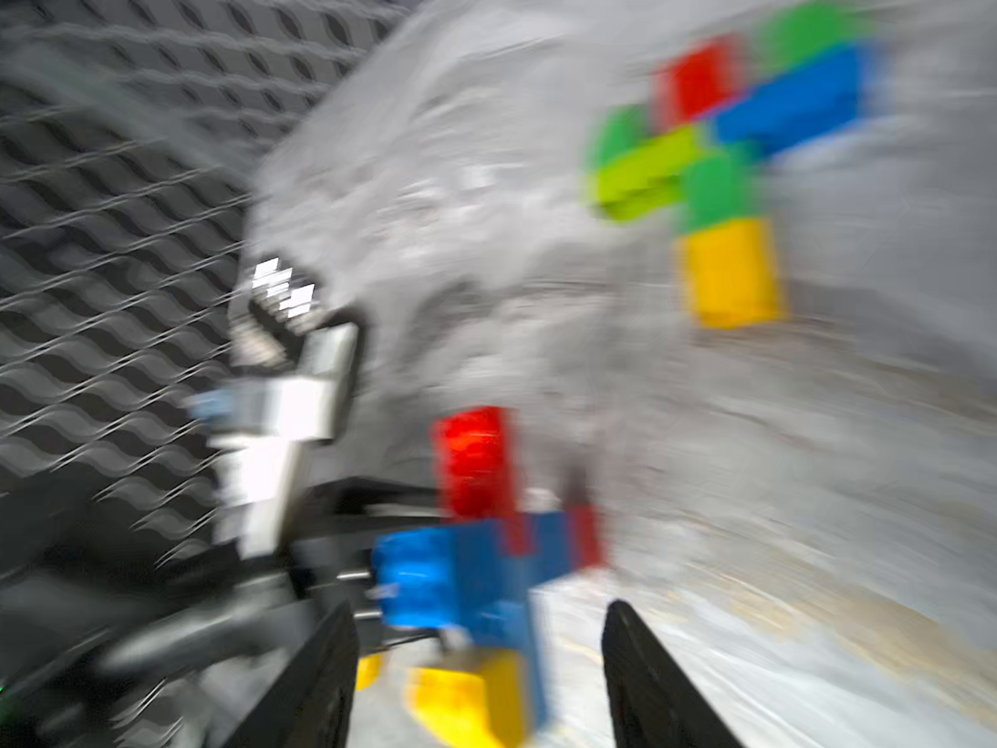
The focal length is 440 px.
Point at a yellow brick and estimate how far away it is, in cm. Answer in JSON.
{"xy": [465, 696], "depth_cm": 15.9}
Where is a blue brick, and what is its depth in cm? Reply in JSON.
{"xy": [551, 526], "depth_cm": 22.6}
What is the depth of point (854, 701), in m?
0.182
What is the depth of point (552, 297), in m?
0.305
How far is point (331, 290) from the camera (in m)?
0.493
